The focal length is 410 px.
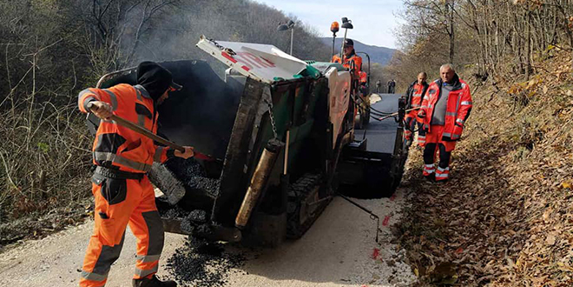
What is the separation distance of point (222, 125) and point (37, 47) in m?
9.09

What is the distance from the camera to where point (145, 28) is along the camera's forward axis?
14078 millimetres

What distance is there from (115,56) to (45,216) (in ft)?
19.4

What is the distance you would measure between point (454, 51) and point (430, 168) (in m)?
14.6

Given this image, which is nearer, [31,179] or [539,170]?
[539,170]

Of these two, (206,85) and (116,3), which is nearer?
(206,85)

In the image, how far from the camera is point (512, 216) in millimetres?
4215

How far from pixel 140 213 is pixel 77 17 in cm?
1245

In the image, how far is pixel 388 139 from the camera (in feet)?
24.7

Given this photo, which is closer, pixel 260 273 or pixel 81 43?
pixel 260 273

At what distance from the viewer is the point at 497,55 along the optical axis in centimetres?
869

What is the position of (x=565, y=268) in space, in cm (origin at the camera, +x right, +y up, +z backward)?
(208, -93, -308)

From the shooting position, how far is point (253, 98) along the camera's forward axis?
10.0 ft

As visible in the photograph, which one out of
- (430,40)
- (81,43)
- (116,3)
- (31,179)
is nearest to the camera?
(31,179)

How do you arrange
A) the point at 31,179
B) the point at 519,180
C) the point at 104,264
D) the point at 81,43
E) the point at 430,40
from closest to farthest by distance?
1. the point at 104,264
2. the point at 519,180
3. the point at 31,179
4. the point at 81,43
5. the point at 430,40

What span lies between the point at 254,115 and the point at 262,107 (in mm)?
85

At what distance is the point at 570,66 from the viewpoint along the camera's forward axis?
645cm

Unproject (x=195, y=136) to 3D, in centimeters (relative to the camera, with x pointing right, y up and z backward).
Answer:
(-90, 6, -411)

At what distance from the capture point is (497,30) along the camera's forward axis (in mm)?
8328

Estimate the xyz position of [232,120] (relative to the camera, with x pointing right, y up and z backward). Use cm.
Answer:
(-54, 23, -410)

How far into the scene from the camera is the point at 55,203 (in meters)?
5.42

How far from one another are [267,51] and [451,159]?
4234mm

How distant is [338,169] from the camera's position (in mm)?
5828
